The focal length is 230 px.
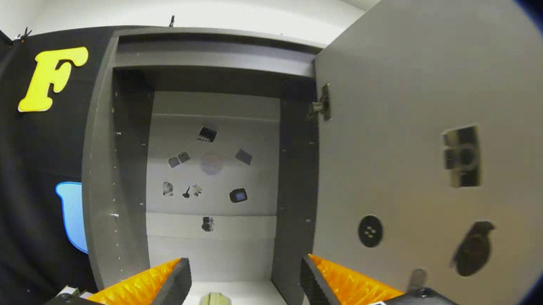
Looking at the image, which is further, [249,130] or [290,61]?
[249,130]

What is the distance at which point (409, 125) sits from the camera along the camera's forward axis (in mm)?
196

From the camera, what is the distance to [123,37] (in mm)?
305

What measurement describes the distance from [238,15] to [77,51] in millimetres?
794

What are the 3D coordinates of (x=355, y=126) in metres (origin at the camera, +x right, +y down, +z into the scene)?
(0.108, -0.039, 0.281)

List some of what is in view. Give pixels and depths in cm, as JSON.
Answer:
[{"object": "round fitting", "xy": [370, 230], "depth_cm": 23.1}, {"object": "hinge", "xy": [321, 104], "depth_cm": 36.0}, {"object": "grey cabinet", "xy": [120, 167], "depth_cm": 36.5}]

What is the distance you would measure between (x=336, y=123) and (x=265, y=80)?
237mm

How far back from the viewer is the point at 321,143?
36.5 centimetres

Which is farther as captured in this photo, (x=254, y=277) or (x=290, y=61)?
(x=254, y=277)

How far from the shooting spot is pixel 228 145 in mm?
609

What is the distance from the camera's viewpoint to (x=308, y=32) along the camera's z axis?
1080 mm

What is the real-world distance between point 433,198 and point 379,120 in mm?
117

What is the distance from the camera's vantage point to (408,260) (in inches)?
6.62

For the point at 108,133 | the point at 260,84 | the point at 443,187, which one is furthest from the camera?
the point at 260,84

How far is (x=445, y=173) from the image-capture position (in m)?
0.151

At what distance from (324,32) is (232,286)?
1390mm

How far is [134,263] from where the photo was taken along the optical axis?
1.239 feet

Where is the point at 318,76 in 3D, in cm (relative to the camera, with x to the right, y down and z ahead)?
(8.4, -15.1, 37.9)
